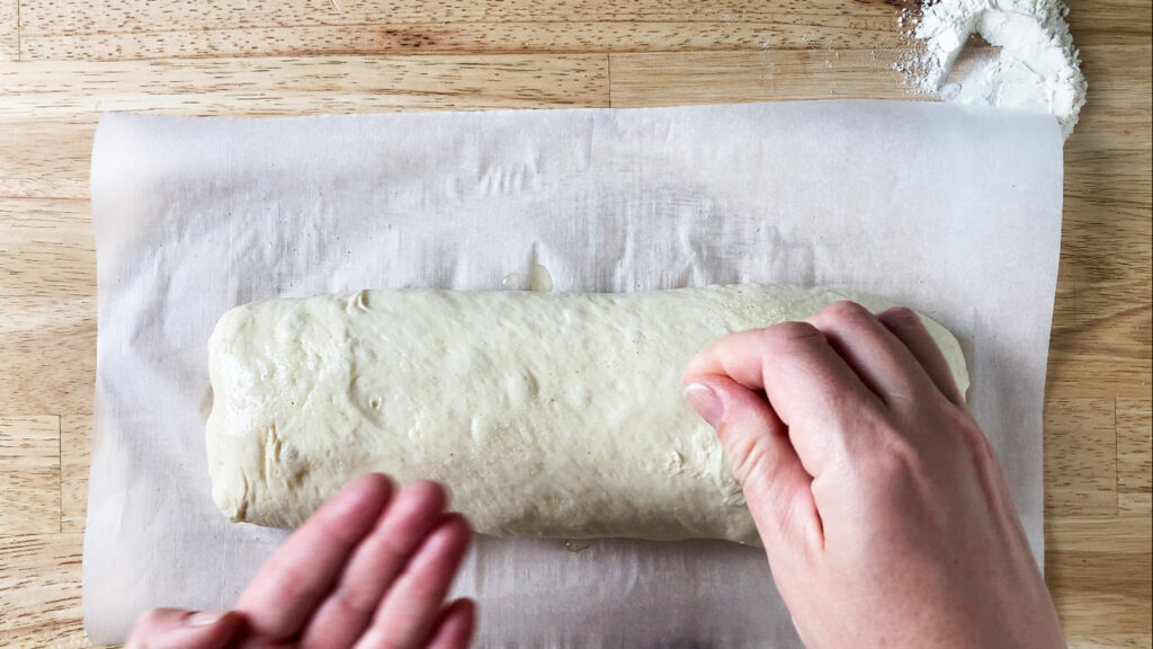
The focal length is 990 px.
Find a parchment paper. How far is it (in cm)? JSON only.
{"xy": [589, 233], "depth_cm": 42.3}
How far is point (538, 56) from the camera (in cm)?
43.2
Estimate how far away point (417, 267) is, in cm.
42.2
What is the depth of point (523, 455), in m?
0.367
